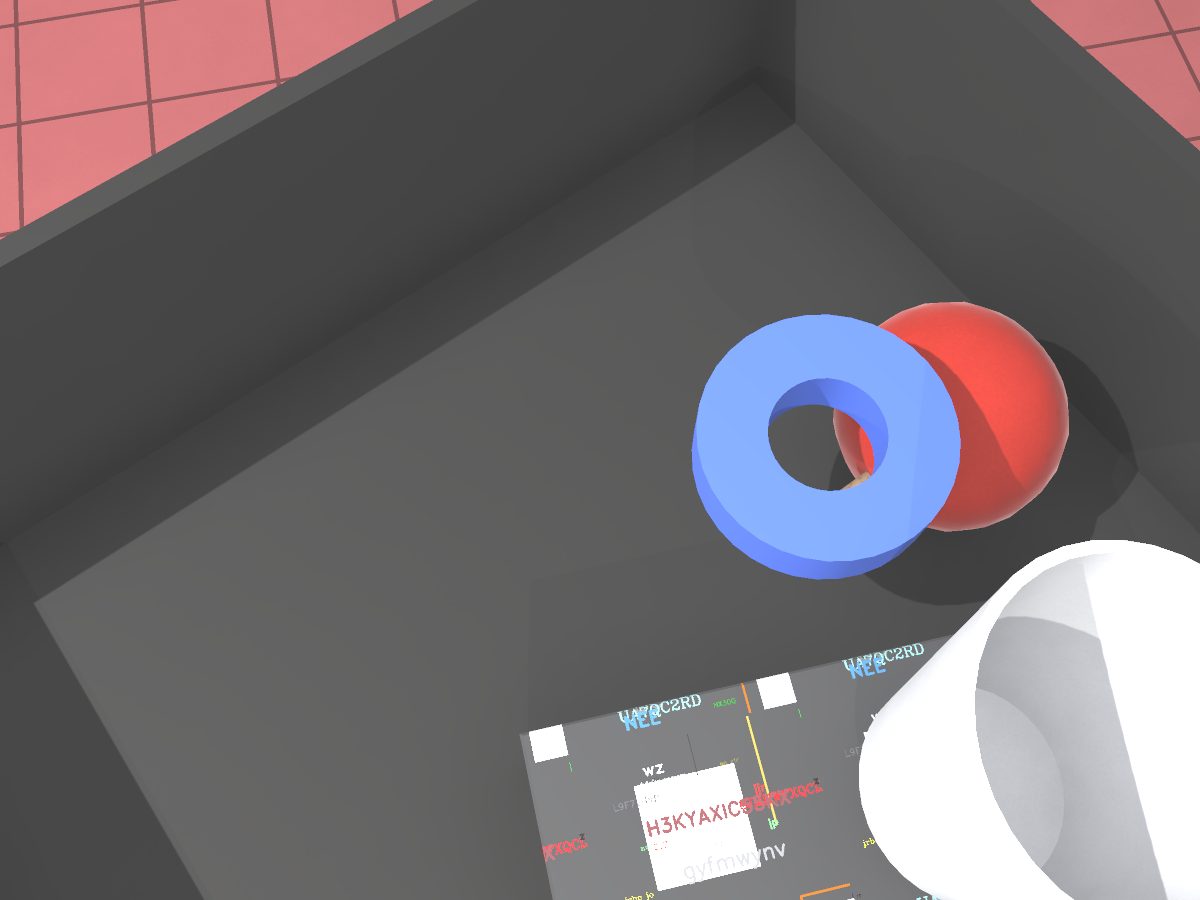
With the cup at pixel <1052, 738> set to zero depth, pixel <474, 304> sits at 10.7 cm.
The depth of pixel <417, 0> is 50.7 cm.
The Euclidean distance from the cup at pixel <1052, 738> to pixel <502, 367> measures 21.2 cm.
The distance from pixel <474, 304> to pixel <888, 711> is 21.0 cm.
Pixel <1052, 331> has a depth from the camera of 41.6 cm.
Pixel <881, 643> and pixel <417, 0> are 31.1 cm apart.
Between pixel <888, 711> and pixel <881, 643>, the greater distance from the camera belongs to pixel <881, 643>.
A straight line from pixel <1052, 331> to pixel <229, 751> would be 29.5 cm long.
